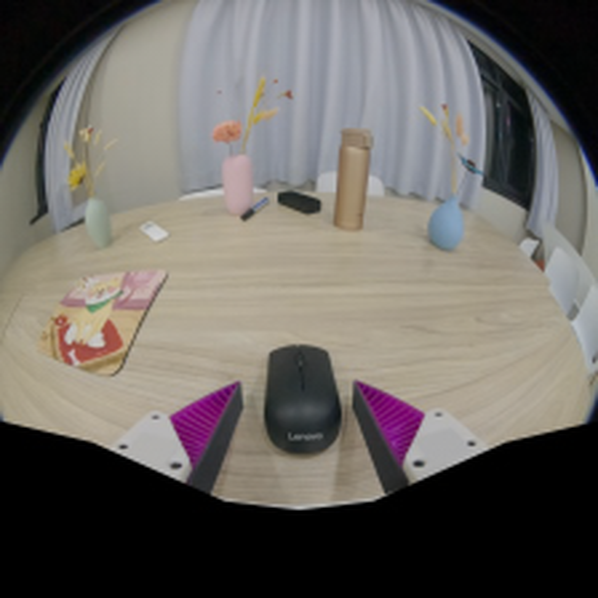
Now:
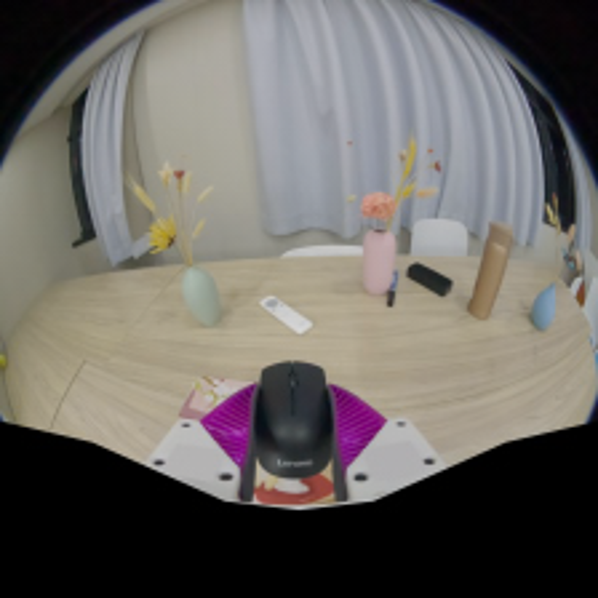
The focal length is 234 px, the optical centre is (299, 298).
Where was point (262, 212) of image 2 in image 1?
[179, 171]
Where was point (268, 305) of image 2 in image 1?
[145, 228]
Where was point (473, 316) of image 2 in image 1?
[338, 227]
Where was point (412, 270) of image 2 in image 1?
[283, 197]
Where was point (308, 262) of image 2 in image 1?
[195, 201]
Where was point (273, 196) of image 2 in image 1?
[187, 156]
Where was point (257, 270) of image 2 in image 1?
[153, 210]
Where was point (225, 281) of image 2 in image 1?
[126, 221]
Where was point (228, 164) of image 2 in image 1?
[155, 132]
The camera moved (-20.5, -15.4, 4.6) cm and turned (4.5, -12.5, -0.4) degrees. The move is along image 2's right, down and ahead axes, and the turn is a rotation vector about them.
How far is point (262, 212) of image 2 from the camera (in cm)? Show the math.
In image 1: (179, 171)
Lens distortion: too large to triangulate
Depth by eye ~ 103.1 cm
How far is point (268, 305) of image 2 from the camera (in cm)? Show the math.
In image 1: (145, 228)
Lens distortion: too large to triangulate
Depth by eye ~ 51.0 cm
